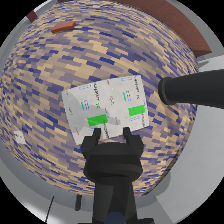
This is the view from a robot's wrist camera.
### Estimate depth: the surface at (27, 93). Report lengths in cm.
14.4 cm.

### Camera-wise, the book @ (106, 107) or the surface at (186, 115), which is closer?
Looks like the book @ (106, 107).

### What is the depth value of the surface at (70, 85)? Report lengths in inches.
Roughly 6.6 in.

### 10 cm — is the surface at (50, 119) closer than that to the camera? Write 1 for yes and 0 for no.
0

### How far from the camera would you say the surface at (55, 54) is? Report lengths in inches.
Somewhere near 5.8 in.

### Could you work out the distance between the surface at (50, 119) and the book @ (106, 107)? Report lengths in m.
Roughly 0.152 m in a straight line.

